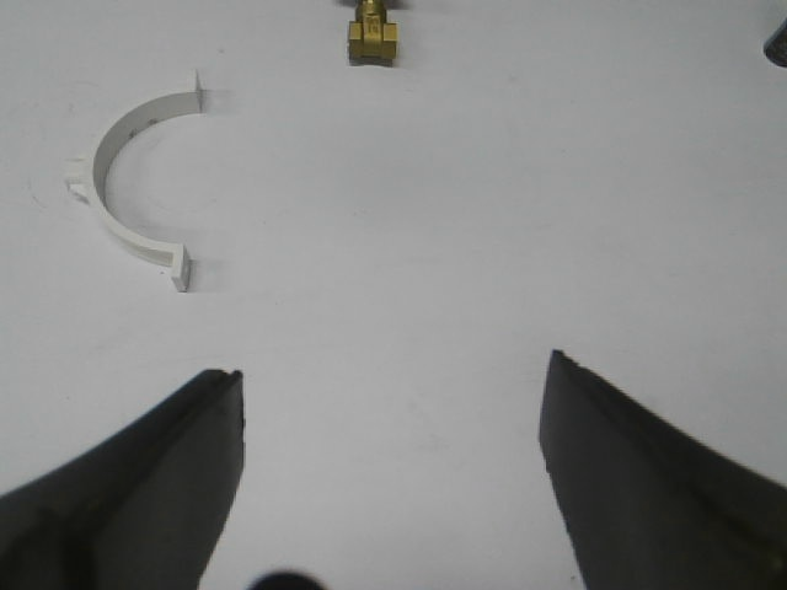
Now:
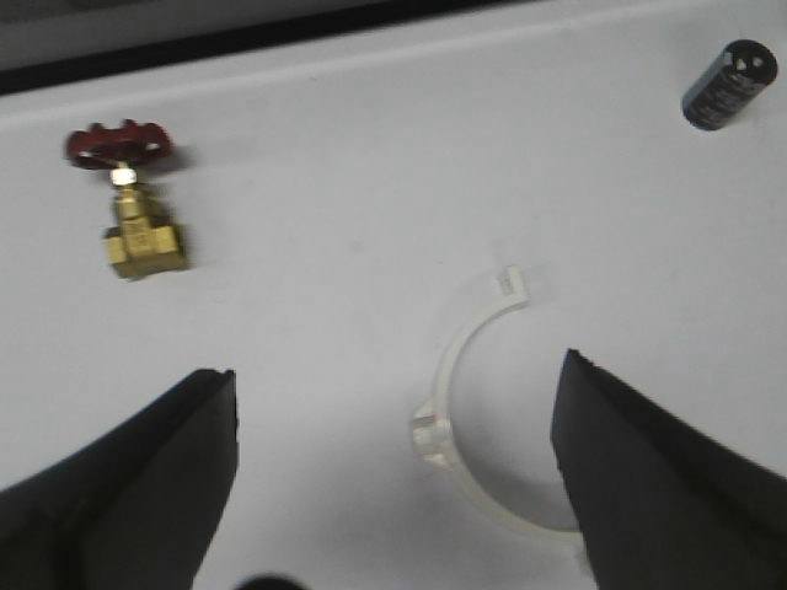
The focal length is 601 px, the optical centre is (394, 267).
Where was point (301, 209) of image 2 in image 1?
[477, 50]
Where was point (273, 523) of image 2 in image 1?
[433, 230]
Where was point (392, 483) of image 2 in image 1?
[522, 226]
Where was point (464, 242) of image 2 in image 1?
[593, 94]
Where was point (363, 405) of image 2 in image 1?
[507, 175]
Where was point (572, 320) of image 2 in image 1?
[668, 158]
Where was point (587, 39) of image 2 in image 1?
out of view
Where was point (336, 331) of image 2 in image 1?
[492, 127]
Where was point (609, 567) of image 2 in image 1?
on the gripper
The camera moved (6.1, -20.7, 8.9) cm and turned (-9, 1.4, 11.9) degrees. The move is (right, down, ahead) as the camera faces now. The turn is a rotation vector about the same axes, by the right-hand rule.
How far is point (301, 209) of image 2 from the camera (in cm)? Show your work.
Match in image 1: (477, 50)
Lens distortion: small
Without the rotation = (477, 50) rotated by (9, -1.4, -11.9) degrees = (408, -75)
Parallax in y = -75 - 209 = -284 px
Pixels from centre = -75 - 267 = -342 px
Depth = (focal length × move down - pixels from centre × move ahead) / parallax = (601 × (-20.7) - (-342) × 8.9) / (-284) = (-12440.7 - (-3043.8)) / (-284) = -9396.9 / (-284) = 33.1 cm
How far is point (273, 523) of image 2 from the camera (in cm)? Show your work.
Match in image 1: (433, 230)
Lens distortion: small
Without the rotation = (433, 230) rotated by (9, -1.4, -11.9) degrees = (401, 128)
Parallax in y = 128 - 523 = -395 px
Pixels from centre = 128 - 267 = -139 px
Depth = (focal length × move down - pixels from centre × move ahead) / parallax = (601 × (-20.7) - (-139) × 8.9) / (-395) = (-12440.7 - (-1237.1)) / (-395) = -11203.6 / (-395) = 28.4 cm
